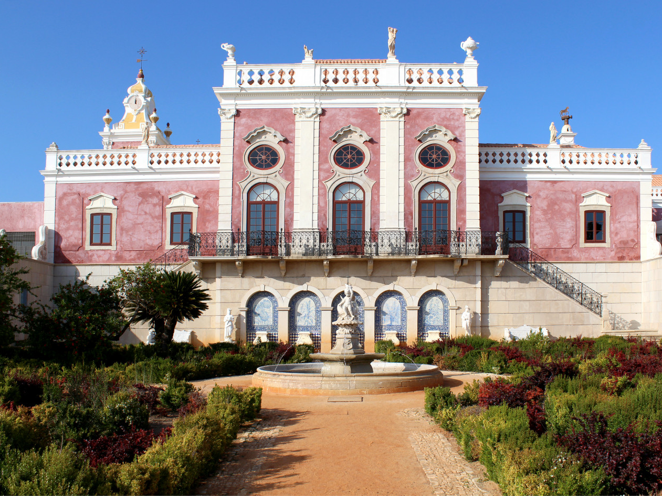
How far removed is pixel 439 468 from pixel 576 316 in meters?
18.3

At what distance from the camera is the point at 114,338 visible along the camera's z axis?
18.1 m

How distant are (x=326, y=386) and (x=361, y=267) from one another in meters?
10.8

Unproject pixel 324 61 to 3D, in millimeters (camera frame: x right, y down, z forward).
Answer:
(-268, -7961, 26062)

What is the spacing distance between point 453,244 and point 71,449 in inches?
750

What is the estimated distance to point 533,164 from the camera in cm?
2725

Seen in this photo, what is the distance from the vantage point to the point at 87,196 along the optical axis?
90.8ft

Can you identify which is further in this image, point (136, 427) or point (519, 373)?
point (519, 373)

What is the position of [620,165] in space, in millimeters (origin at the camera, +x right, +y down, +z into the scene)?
(12835, -3646, 27215)

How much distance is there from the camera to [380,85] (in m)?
25.5

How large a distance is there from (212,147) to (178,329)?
8489mm

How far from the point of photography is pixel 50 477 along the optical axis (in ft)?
21.4

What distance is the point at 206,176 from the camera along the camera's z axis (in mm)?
27660

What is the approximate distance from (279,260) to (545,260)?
11614 millimetres

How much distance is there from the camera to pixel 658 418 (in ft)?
27.9

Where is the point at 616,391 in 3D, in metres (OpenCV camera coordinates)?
(5.17, 2.61, 11.13)

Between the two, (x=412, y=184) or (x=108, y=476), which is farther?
(x=412, y=184)

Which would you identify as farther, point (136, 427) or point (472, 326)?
point (472, 326)

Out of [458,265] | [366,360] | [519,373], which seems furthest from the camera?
[458,265]

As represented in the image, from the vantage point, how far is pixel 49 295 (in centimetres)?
2688

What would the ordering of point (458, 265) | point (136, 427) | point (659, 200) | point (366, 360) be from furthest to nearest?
point (659, 200) → point (458, 265) → point (366, 360) → point (136, 427)

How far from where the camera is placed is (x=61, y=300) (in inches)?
697

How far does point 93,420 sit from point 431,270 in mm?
17559
